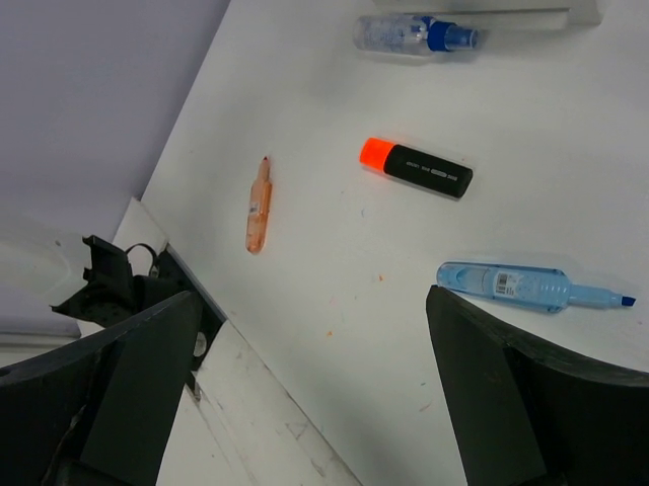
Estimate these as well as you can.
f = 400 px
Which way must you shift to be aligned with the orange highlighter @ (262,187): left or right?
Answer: left
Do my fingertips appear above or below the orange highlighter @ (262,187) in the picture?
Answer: below
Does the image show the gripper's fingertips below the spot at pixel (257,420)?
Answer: no
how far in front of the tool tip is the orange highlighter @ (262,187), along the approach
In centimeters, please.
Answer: 26.4
